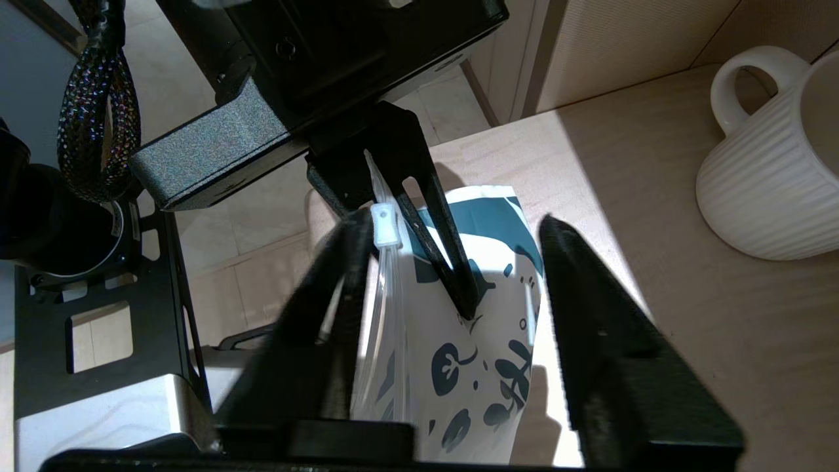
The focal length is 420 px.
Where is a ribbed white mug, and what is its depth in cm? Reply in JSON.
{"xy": [773, 177], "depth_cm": 21.9}
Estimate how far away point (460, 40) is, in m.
0.127
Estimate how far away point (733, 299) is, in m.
0.269
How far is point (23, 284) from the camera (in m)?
0.412
